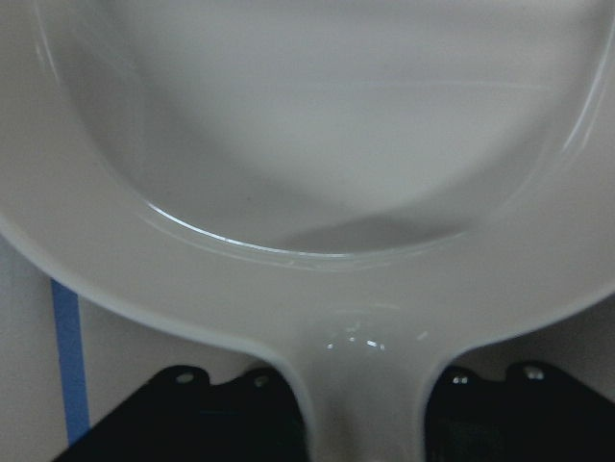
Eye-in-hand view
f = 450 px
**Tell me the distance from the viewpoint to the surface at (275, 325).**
Close to 13.1 cm.

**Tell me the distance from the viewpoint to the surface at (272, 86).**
Close to 16.3 cm.

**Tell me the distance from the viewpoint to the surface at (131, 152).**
Close to 15.7 cm.

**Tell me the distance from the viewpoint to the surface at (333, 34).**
Close to 16.1 cm.

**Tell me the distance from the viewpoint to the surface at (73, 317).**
Close to 17.7 cm.

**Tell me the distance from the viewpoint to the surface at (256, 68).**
Close to 16.2 cm.

